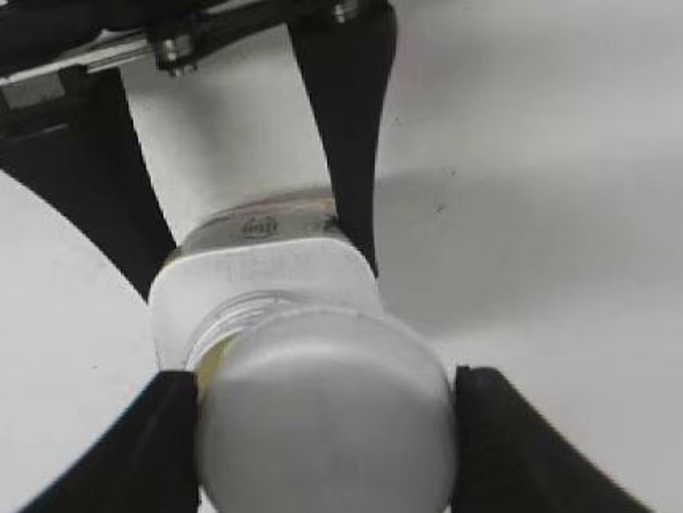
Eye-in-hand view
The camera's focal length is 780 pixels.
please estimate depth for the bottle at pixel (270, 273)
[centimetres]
~18.7 centimetres.

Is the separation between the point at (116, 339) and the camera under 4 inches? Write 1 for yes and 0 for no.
0

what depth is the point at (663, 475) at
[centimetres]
~29.3 centimetres.

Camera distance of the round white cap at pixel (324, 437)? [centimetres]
~11.1 centimetres.

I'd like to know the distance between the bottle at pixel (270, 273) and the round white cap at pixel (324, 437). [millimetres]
~80 millimetres.

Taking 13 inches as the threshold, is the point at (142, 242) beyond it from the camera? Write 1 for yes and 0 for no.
0

